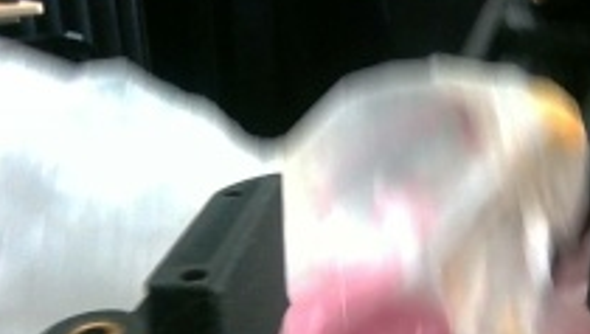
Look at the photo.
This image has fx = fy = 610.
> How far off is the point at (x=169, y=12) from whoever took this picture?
1.86 meters
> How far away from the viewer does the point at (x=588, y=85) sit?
0.17 meters
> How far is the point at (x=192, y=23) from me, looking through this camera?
1.81 meters
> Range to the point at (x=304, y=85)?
1.67 meters
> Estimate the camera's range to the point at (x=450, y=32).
1.32 meters
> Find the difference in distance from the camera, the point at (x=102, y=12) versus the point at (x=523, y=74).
2.21 meters
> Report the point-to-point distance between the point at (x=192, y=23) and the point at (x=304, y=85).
0.39 meters
